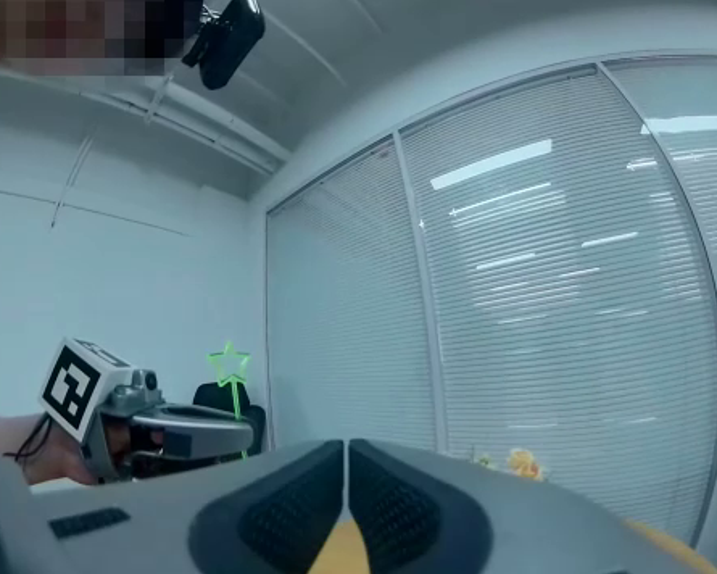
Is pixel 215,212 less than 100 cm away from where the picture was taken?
No
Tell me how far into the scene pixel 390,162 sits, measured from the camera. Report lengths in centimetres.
Its depth is about 123.3 cm.
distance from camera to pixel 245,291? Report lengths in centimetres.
Roughly 174.5 cm from the viewpoint.
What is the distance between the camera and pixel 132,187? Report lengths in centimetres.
I'd estimate 121.8 cm.
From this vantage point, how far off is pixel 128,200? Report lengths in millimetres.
Its depth is about 1182 mm.
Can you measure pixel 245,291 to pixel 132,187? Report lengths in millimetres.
approx 1099 mm
